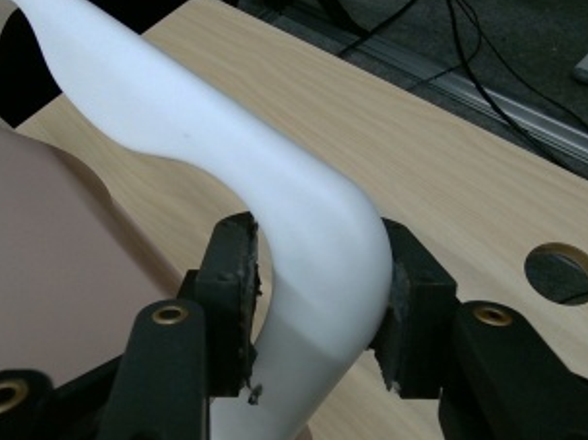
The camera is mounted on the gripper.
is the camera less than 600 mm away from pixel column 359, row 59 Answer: No
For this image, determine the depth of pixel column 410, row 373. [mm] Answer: Approx. 80 mm
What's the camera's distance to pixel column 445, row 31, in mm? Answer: Approx. 1379 mm
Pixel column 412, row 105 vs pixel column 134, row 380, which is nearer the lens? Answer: Pixel column 134, row 380
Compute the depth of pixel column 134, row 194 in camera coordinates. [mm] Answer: Approx. 416 mm
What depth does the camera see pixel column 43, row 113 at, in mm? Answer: Approx. 507 mm
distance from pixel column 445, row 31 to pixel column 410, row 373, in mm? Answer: Approx. 1518 mm
